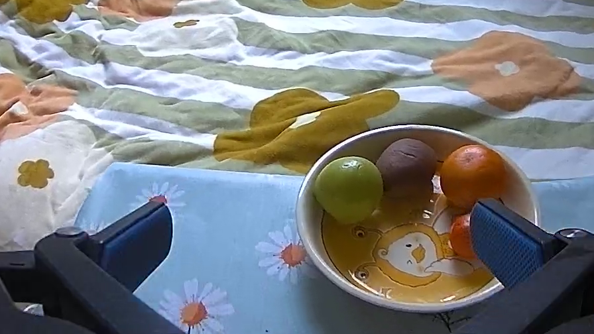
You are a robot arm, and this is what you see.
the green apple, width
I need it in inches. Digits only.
2.1
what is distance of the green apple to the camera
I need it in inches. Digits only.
15.0
